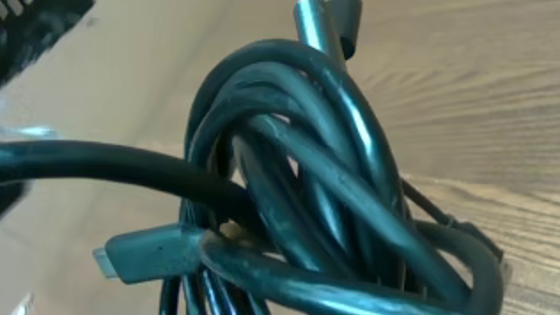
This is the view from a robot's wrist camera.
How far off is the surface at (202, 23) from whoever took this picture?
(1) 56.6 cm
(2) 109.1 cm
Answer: 2
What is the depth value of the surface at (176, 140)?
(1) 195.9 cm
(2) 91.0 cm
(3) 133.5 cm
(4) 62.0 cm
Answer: 2
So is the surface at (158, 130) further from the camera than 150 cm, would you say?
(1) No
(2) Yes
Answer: 1
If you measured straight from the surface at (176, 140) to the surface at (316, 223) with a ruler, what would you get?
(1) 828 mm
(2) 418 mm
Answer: 1
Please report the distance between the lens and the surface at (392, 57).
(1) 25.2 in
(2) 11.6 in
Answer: 1
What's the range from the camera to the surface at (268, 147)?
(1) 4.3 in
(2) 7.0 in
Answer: 1
